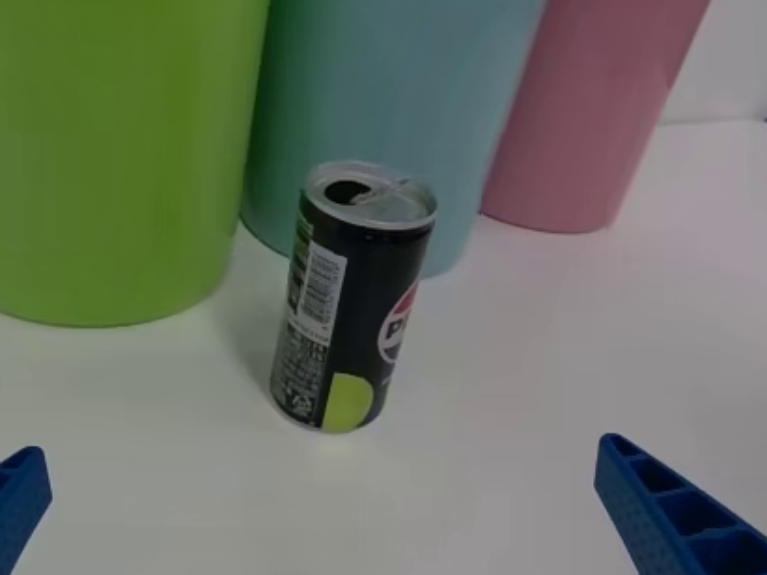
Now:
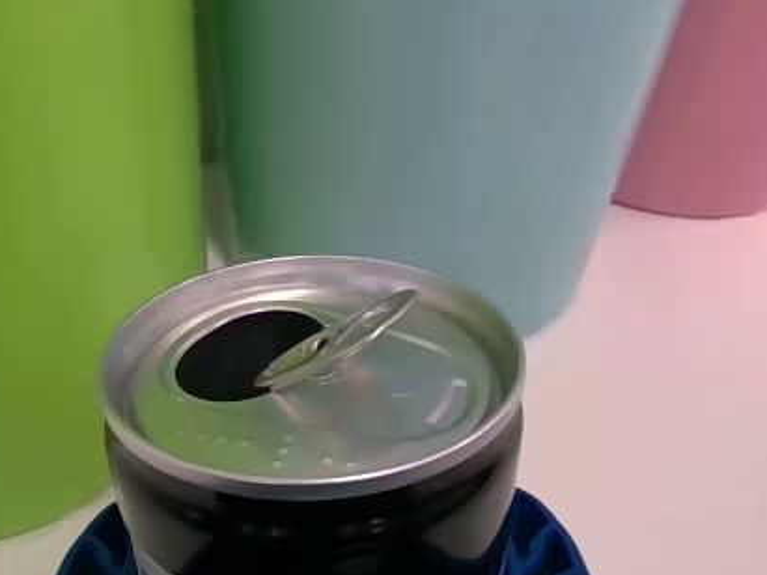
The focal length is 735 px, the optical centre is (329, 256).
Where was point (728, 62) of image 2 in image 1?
[548, 128]
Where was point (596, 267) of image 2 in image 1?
[467, 246]
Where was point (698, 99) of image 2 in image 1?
[532, 150]
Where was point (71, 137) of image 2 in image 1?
[218, 95]
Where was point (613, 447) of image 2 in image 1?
[465, 322]
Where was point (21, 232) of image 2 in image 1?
[188, 136]
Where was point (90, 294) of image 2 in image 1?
[204, 180]
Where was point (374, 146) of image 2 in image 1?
[345, 135]
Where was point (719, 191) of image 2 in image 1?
[546, 211]
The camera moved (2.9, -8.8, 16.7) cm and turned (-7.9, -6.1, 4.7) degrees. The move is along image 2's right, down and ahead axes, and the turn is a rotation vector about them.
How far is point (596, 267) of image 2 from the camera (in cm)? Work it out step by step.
Match in image 1: (467, 246)
Lens distortion: small
Corrected for the turn = (467, 246) rotated by (7.9, 6.1, -4.7) degrees = (547, 127)
Parallax in y = 127 − 267 = -140 px
Pixels from centre = 127 − 256 = -129 px
Depth = (focal length × move down − pixels from centre × move ahead) ÷ parallax = (735 × (-8.8) − (-129) × 16.7) ÷ (-140) = (-6468 − (-2154.3)) ÷ (-140) = -4313.7 ÷ (-140) = 30.8 cm
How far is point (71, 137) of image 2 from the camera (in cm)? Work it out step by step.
Match in image 1: (218, 95)
Lens distortion: small
Corrected for the turn = (218, 95) rotated by (7.9, 6.1, -4.7) degrees = (277, -6)
Parallax in x = 277 − 71 = 206 px
Pixels from centre = 277 − 329 = -52 px
Depth = (focal length × move right − pixels from centre × move ahead) ÷ parallax = (735 × 2.9 − (-52) × 16.7) ÷ 206 = (2131.5 − (-868.4)) ÷ 206 = 2999.9 ÷ 206 = 14.6 cm
